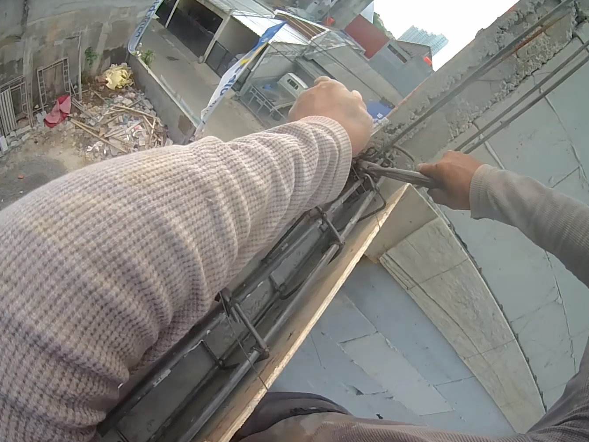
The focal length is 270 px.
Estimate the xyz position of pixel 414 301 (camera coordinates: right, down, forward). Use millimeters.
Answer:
(322, 215, 657)

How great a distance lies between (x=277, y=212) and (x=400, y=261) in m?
0.546

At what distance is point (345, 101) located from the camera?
0.754 feet

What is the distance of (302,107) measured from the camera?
9.63 inches

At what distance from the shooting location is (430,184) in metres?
0.385

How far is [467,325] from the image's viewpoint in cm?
59.5

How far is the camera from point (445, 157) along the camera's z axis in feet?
1.166

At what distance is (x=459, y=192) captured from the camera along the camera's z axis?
33.4cm

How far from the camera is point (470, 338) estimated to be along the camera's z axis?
60.8 cm

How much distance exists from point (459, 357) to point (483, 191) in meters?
0.651

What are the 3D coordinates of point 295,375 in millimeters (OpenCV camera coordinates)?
(0, 776, 1212)

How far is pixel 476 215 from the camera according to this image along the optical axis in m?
0.337

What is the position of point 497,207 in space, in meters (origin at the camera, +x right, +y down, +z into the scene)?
(0.276, -0.022, 0.294)

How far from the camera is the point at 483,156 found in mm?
494
